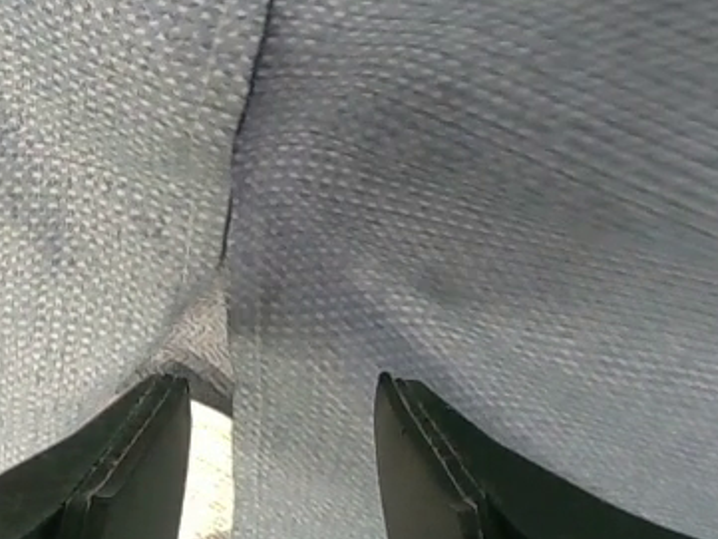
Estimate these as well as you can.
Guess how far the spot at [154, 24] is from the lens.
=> about 11.7 centimetres
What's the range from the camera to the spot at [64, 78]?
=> about 12.3 centimetres
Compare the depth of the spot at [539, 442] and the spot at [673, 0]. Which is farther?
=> the spot at [539, 442]
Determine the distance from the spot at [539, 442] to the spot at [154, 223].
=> about 10.6 centimetres
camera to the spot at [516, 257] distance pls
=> about 14.8 centimetres
